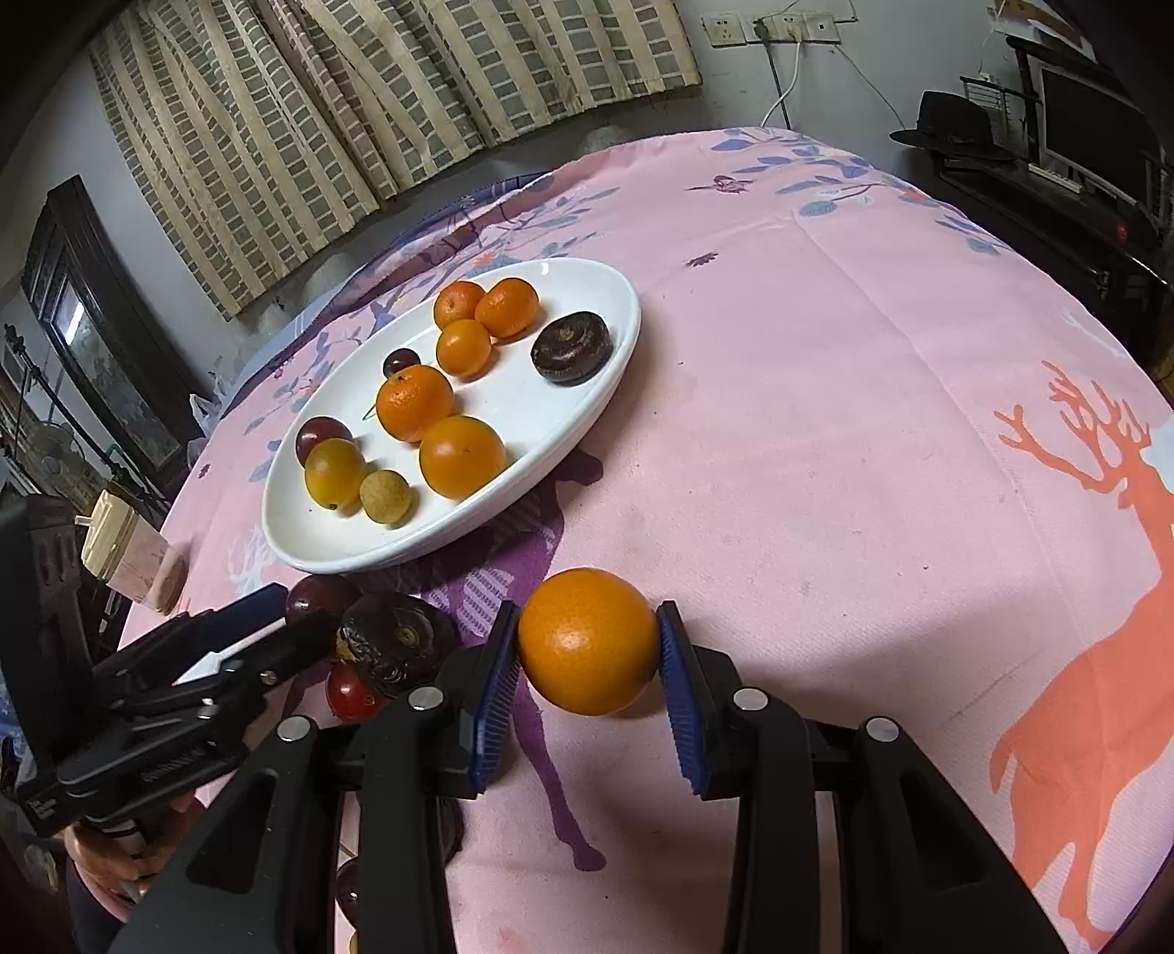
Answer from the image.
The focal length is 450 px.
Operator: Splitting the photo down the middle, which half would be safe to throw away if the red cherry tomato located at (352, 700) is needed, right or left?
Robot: right
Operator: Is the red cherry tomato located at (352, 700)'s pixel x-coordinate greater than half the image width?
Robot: no
